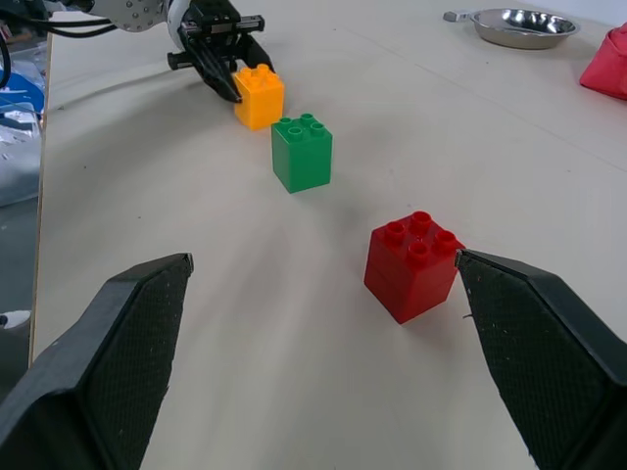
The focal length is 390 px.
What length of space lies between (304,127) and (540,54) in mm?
422

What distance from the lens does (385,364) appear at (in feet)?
0.57

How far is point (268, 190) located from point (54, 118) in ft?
0.73

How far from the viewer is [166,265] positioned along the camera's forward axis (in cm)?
8.8

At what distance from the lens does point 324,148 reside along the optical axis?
0.824 feet

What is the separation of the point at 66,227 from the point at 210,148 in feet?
0.39

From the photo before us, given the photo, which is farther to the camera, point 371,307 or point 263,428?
point 371,307

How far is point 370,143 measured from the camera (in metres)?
0.32

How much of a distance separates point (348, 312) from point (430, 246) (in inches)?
2.06

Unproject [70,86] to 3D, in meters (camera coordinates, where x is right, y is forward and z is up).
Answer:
(-0.241, 0.389, 0.150)

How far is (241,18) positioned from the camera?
35.6cm

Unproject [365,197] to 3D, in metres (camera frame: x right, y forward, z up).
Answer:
(0.040, 0.263, 0.025)

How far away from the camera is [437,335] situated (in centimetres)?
18.4

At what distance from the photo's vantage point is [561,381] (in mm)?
64

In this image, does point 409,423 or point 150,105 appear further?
point 150,105

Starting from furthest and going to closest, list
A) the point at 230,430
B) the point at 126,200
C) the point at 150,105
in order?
the point at 150,105 → the point at 126,200 → the point at 230,430

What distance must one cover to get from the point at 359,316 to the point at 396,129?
200mm

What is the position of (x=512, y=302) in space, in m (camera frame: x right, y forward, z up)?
(0.042, 0.078, -0.014)

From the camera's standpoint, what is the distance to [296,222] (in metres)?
0.24

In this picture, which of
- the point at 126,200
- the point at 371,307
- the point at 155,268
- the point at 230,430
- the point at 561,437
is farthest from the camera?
the point at 126,200

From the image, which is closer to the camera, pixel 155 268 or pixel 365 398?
pixel 155 268

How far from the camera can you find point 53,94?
37.5 centimetres
